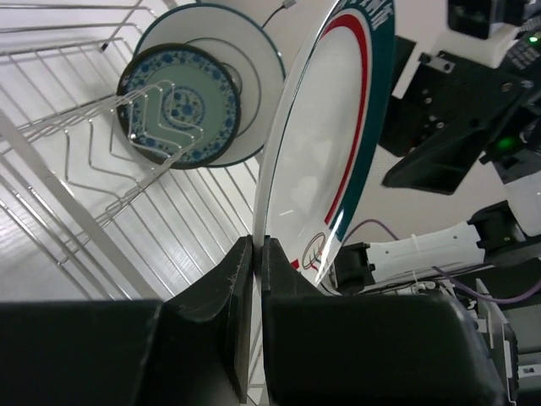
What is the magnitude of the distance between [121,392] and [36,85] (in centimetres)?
40.6

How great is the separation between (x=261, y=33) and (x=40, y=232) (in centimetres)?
31.7

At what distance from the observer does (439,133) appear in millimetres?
259

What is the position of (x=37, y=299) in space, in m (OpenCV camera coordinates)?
(-0.195, 0.079, 0.271)

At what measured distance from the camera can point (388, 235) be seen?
1.00 meters

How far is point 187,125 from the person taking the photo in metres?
0.42

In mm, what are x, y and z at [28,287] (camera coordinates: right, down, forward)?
(-200, 68, 267)

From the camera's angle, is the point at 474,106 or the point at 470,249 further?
the point at 470,249

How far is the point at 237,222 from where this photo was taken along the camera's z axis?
589 millimetres

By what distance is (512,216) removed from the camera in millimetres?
550

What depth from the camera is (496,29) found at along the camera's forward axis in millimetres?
262

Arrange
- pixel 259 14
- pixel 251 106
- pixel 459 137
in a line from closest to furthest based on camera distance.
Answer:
pixel 459 137
pixel 251 106
pixel 259 14

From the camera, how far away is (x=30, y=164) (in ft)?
0.66

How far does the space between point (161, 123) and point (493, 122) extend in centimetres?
35.5

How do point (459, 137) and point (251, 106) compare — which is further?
point (251, 106)

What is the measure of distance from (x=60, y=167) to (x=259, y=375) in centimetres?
37.3

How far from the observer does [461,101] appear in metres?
0.27

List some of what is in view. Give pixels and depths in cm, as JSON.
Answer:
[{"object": "teal-blue patterned plate", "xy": [179, 105], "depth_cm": 41.6}, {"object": "white plate", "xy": [259, 60], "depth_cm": 41.7}]
